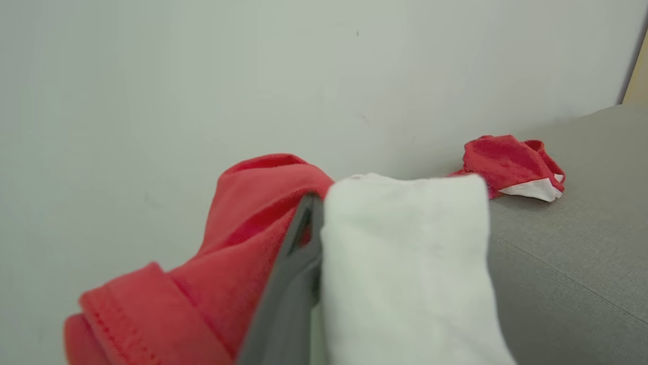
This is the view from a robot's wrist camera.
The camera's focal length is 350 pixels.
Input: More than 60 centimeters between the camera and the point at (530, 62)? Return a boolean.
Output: True
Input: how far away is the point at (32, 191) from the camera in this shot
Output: 46.1 centimeters
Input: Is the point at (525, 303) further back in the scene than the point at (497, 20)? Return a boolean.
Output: False
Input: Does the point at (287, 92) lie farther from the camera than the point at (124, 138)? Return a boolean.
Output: True
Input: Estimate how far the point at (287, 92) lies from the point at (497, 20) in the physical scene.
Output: 59.3 centimeters
